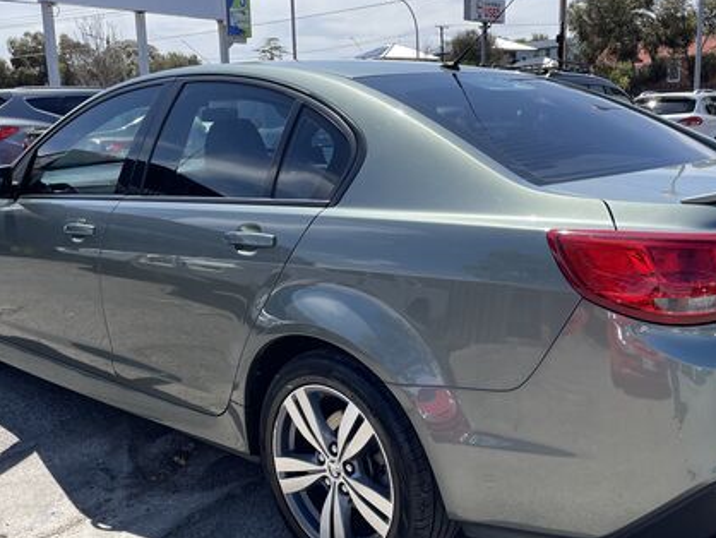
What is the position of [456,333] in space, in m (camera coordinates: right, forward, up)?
(0.25, 2.21, -0.16)

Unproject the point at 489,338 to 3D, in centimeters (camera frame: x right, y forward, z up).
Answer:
(33, 215, -17)

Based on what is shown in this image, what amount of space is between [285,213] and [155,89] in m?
1.09

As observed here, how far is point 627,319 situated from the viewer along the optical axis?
6.43 feet

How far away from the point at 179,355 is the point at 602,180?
158cm

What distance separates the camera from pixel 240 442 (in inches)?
117

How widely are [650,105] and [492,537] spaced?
1790cm

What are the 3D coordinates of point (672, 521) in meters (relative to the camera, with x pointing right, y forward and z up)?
(0.75, 2.01, -0.60)

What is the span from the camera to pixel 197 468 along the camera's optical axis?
11.8 feet

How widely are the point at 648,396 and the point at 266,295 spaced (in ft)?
4.01

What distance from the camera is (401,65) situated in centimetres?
325

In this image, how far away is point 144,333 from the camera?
3.24 meters

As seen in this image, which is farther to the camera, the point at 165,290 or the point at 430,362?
the point at 165,290

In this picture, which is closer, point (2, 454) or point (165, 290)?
point (165, 290)

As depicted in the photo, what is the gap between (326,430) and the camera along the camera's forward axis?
103 inches

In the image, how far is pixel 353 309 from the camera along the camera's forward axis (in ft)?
7.98

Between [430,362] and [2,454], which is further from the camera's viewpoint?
[2,454]

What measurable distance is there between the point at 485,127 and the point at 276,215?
70 cm

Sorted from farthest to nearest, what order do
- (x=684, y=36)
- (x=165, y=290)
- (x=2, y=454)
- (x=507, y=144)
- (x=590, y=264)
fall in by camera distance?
(x=684, y=36) > (x=2, y=454) > (x=165, y=290) > (x=507, y=144) > (x=590, y=264)

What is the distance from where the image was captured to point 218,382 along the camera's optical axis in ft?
9.70

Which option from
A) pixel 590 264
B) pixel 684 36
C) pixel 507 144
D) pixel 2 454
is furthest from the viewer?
pixel 684 36

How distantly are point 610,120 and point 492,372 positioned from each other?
137cm

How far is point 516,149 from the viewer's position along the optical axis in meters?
2.54
